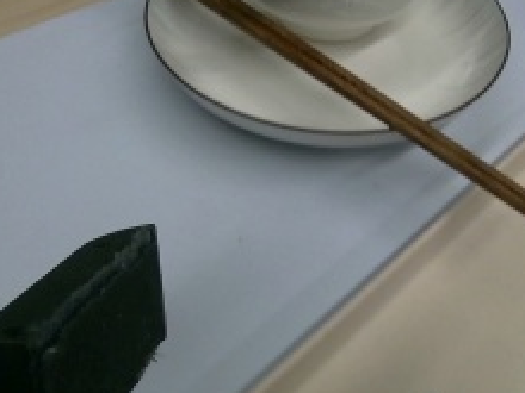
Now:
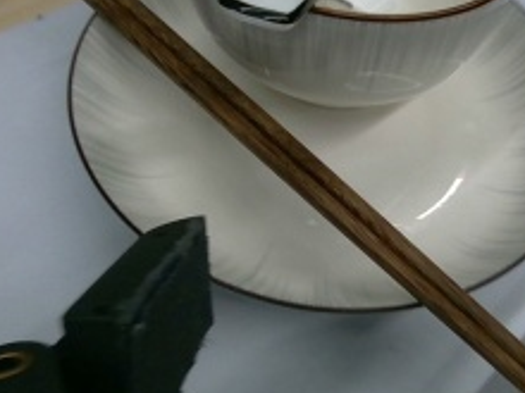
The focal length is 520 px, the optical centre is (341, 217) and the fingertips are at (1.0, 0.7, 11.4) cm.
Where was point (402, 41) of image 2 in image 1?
out of view
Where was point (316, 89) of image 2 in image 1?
[315, 14]
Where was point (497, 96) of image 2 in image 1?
[450, 33]
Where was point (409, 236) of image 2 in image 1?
[381, 91]
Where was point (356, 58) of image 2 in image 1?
out of view
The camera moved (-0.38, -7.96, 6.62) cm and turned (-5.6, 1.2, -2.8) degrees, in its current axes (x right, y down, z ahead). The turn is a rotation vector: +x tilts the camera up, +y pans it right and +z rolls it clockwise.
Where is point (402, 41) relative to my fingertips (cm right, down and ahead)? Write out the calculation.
Same point in image 1: out of view, so can't triangulate
Depth ≈ 14.3 cm
Right of the camera = (x - centre x) * depth / focal length = (402 - 341) * 14.3 / 520 = 1.7 cm
Down from the camera = (y - centre y) * depth / focal length = (41 - 217) * 14.3 / 520 = -4.8 cm
Offset = (right, down, depth) - fingertips = (1.7, -4.8, 14.3) - (1.0, 0.7, 11.4) = (0.7, -5.5, 2.9) cm
Is that point where the fingertips would close? no
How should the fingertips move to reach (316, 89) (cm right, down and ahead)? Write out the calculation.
Same point in image 1: (315, 14)
Lens distortion: small
Without the rotation = (315, 14) rotated by (5.6, -1.2, 2.8) degrees = (314, -49)
Shift in y = -49 - 89 = -138 px
Pixels from centre = -49 - 217 = -266 px
Depth = (focal length * move down - pixels from centre * move ahead) / shift = (520 * (-7.96) - (-266) * 6.62) / (-138) = (-4139.2 - (-1760.92)) / (-138) = -2378.28 / (-138) = 17.2 cm
Right of the camera = (x - centre x) * depth / focal length = (316 - 341) * 17.2 / 520 = -0.8 cm
Down from the camera = (y - centre y) * depth / focal length = (89 - 217) * 17.2 / 520 = -4.2 cm
Offset = (right, down, depth) - fingertips = (-0.8, -4.2, 17.2) - (1.0, 0.7, 11.4) = (-1.8, -4.9, 5.8) cm
Is that point where the fingertips would close? no
